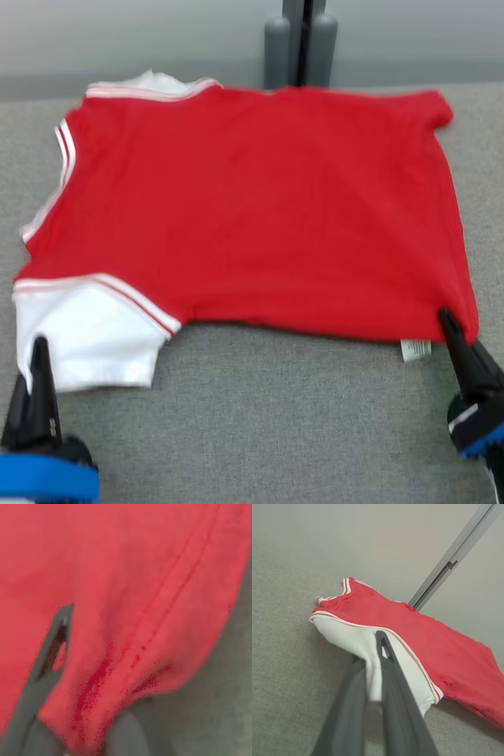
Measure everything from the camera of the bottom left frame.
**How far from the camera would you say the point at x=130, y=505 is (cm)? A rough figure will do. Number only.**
15

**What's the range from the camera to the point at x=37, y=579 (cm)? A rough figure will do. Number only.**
18

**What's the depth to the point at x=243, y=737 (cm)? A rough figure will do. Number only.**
11

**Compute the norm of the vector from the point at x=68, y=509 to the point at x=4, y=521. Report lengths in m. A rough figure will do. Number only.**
0.05

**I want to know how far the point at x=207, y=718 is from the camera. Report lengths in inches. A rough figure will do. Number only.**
5

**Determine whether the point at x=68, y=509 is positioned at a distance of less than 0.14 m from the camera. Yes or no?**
No.

